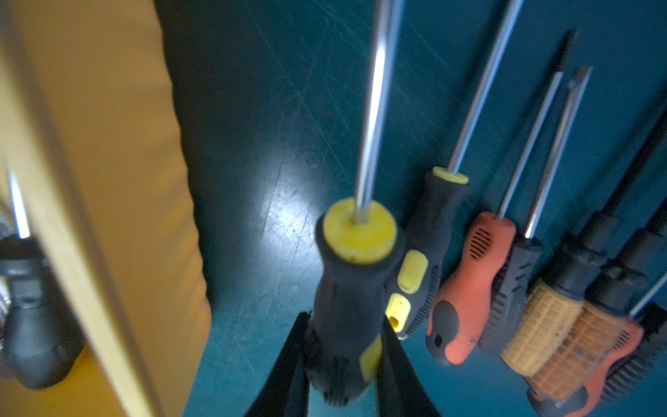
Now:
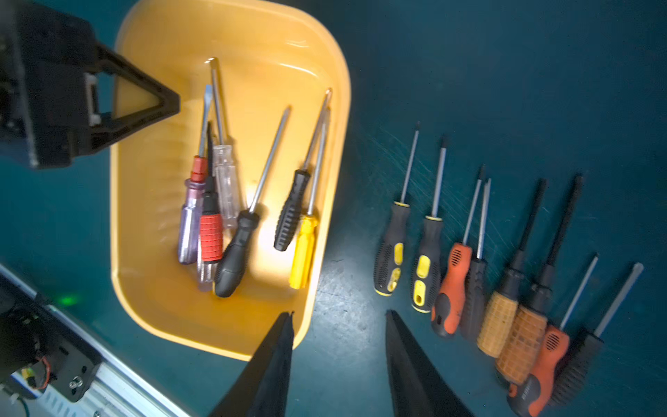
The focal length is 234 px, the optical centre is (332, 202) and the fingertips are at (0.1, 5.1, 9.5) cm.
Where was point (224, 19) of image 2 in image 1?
out of view
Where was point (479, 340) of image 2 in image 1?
[508, 353]
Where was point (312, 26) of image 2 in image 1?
out of view
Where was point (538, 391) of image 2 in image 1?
[583, 400]
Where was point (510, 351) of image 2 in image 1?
[555, 365]
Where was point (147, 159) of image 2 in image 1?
out of view
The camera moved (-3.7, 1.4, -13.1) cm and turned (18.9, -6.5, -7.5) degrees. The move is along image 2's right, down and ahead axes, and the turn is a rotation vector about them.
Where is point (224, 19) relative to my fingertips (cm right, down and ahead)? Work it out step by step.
Same point in image 1: out of view, so can't triangulate
Depth ≈ 18.3 cm
Right of the camera ≈ -8.4 cm
Down from the camera ≈ -13.4 cm
Offset = (right, down, depth) - fingertips = (-8.4, -13.4, 18.3) - (0.1, 5.1, 9.5) = (-8.5, -18.5, 8.8) cm
Is that point where the fingertips would close? no
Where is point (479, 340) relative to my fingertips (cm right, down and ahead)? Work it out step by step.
Same point in image 1: (508, 353)
Lens distortion: small
Corrected for the turn = (508, 353) rotated by (-18.9, 6.5, 7.5) degrees = (602, 575)
Shift in y = 575 - 340 = 235 px
Pixels from centre = 575 - 202 = 373 px
Depth = (focal length · move down - pixels from centre · move ahead) / shift = (234 · 1.4 - 373 · (-13.1)) / 235 = (327.6 - (-4886.3)) / 235 = 5213.9 / 235 = 22.2 cm
Right of the camera ≈ 14.1 cm
Down from the camera ≈ 12.3 cm
Offset = (right, down, depth) - fingertips = (14.1, 12.3, 22.2) - (0.1, 5.1, 9.5) = (14.0, 7.2, 12.7) cm
Is that point where the fingertips would close? no
